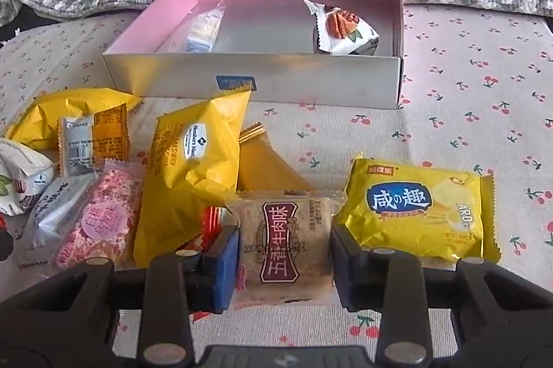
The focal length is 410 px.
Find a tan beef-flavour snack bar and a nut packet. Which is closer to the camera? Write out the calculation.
Tan beef-flavour snack bar: pixel (284, 244), depth ≈ 13.1 cm
Nut packet: pixel (342, 31), depth ≈ 28.9 cm
Compare the depths: 13.1 < 28.9
Closer to the camera: tan beef-flavour snack bar
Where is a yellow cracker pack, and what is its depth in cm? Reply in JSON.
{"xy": [419, 211], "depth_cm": 19.3}
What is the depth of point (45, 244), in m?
0.213
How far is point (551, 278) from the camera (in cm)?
17.5
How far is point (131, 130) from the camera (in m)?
0.311
